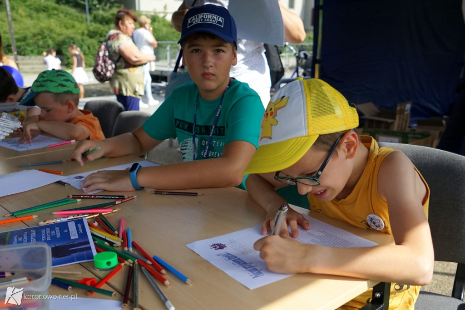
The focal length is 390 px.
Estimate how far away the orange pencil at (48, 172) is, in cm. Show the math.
Edges: (38, 170), (63, 173)
Real size parallel to the image plane: about 11.3 cm
Apparent size = sqrt((63 - 38)^2 + (173 - 170)^2) = 25 px
Depth = focal length * real size / apparent size = 390 * 11.3 / 25 = 176.3 cm
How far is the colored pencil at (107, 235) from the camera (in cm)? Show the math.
Edges: (89, 229), (121, 241)
Real size parallel to the image plane: about 9.5 cm
Apparent size = sqrt((121 - 89)^2 + (241 - 229)^2) = 34 px
Depth = focal length * real size / apparent size = 390 * 9.5 / 34 = 109.0 cm
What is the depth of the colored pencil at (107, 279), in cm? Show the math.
Edges: (88, 294), (123, 263)
Real size parallel to the image plane: about 10.7 cm
Apparent size = sqrt((123 - 88)^2 + (294 - 263)^2) = 47 px
Depth = focal length * real size / apparent size = 390 * 10.7 / 47 = 88.8 cm
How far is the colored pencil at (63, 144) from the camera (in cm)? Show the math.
Edges: (47, 147), (75, 140)
Real size parallel to the image plane: about 17.4 cm
Apparent size = sqrt((75 - 47)^2 + (147 - 140)^2) = 29 px
Depth = focal length * real size / apparent size = 390 * 17.4 / 29 = 234.0 cm
